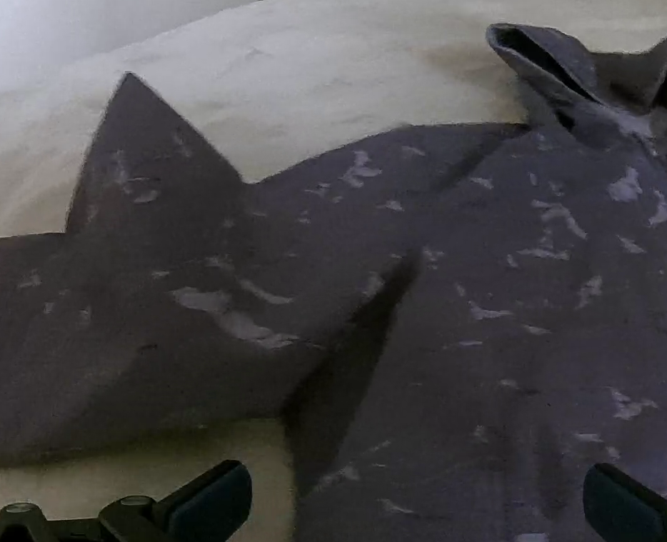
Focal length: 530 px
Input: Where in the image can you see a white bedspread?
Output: (283, 47)
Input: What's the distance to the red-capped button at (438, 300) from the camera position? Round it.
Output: This image doesn't seem to have a red-capped button in it.
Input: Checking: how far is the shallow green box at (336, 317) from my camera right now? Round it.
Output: There isn't a shallow green box in this view.
